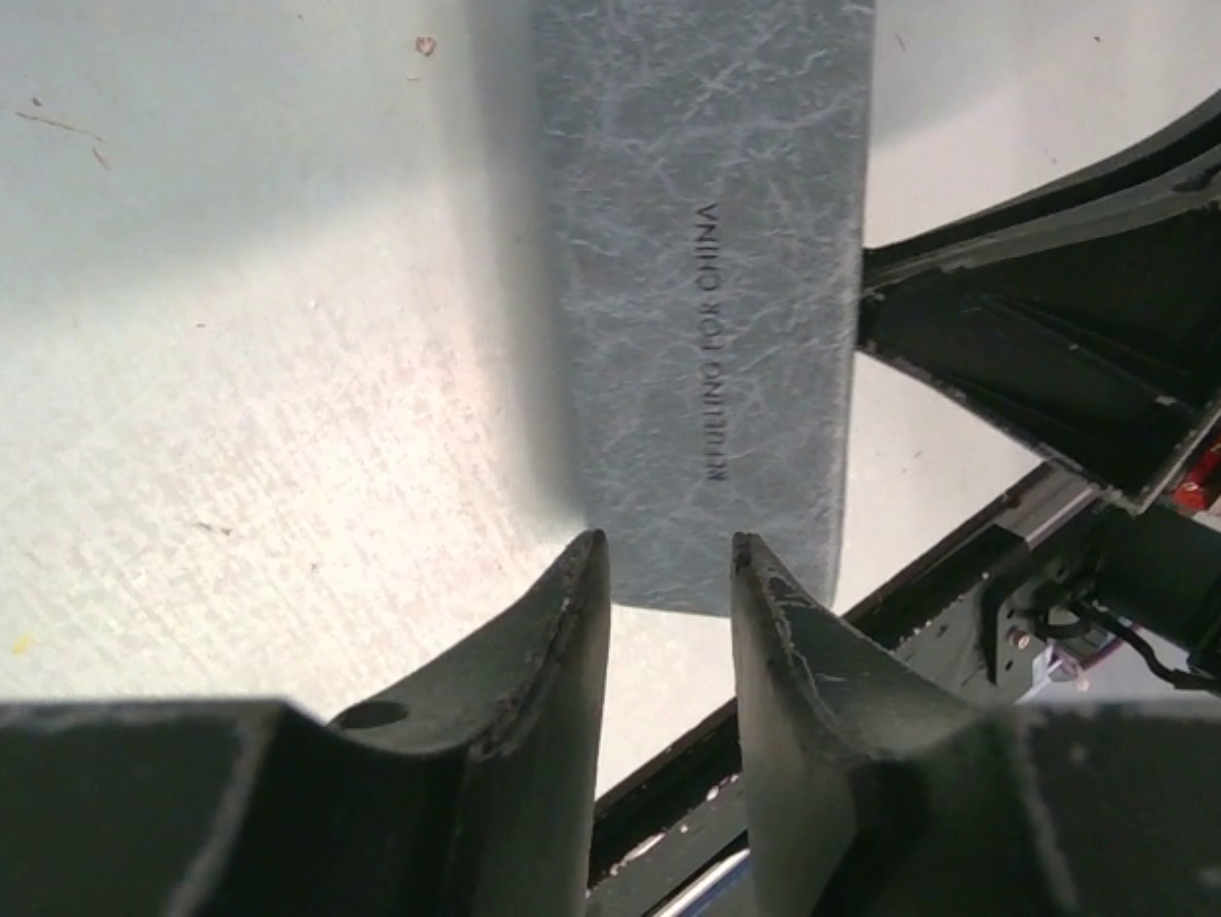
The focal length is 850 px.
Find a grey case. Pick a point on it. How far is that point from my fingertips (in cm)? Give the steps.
Where the fingertips would meet: at (668, 550), depth ≈ 14.9 cm
Grey case: at (705, 67), depth ≈ 16.4 cm
Forward = object depth - fingertip depth = 16.4 - 14.9 = 1.5 cm
Right of the fingertips ≈ 0.7 cm
Down from the fingertips ≈ -9.2 cm
Straight-line distance = sqrt(forward^2 + right^2 + down^2) = sqrt(1.5^2 + 0.7^2 + (-9.2)^2) = 9.3 cm
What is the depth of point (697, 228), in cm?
18.1
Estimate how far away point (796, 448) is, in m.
0.20
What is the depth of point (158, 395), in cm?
17.3
